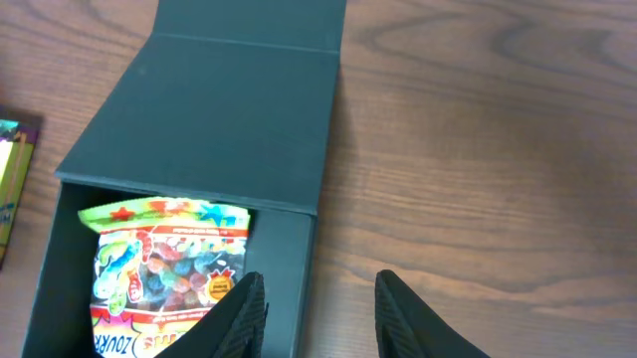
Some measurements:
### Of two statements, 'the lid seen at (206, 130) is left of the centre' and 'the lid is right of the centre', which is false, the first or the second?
the second

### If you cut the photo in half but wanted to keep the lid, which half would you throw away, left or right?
right

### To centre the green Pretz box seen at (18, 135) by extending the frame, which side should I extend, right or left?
left

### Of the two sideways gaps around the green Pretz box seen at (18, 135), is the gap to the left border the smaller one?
yes

